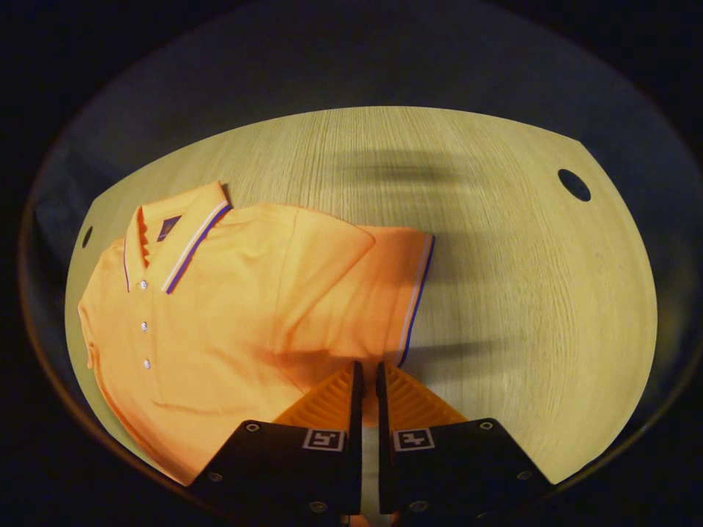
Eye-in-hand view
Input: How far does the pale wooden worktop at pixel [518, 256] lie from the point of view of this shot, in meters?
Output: 0.150 m
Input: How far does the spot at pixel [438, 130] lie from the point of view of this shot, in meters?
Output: 0.209 m
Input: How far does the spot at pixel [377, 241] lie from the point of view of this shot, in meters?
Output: 0.165 m
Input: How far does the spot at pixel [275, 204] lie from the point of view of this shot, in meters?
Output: 0.185 m
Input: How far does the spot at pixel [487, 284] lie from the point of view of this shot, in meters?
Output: 0.146 m
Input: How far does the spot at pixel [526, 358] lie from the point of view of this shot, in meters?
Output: 0.121 m
